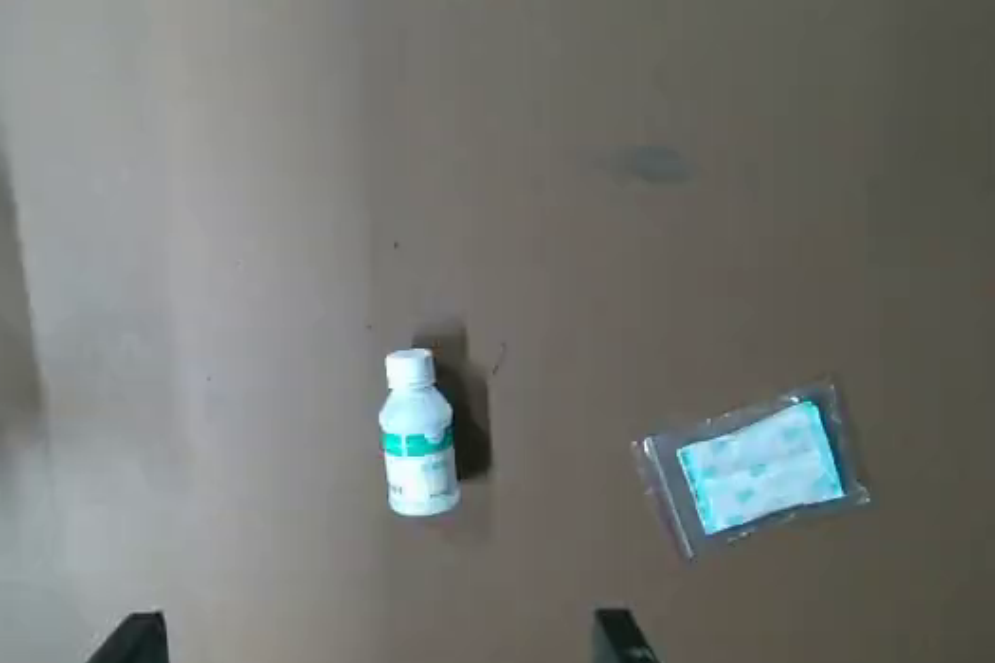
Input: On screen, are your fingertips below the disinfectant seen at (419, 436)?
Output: yes
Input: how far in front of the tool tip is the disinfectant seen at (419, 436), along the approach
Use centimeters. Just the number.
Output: 28.7
